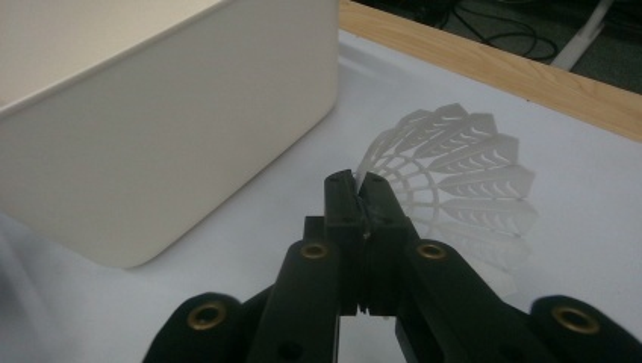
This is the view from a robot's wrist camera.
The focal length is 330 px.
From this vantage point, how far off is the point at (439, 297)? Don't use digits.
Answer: fifty-nine millimetres
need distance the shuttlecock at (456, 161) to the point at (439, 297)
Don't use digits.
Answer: one hundred ten millimetres
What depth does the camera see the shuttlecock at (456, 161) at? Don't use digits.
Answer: one hundred fifty-six millimetres
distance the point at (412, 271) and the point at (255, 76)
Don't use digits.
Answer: one hundred seventy-one millimetres
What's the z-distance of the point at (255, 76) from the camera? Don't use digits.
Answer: two hundred five millimetres
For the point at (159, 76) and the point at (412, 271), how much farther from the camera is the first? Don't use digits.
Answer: eighty-nine millimetres
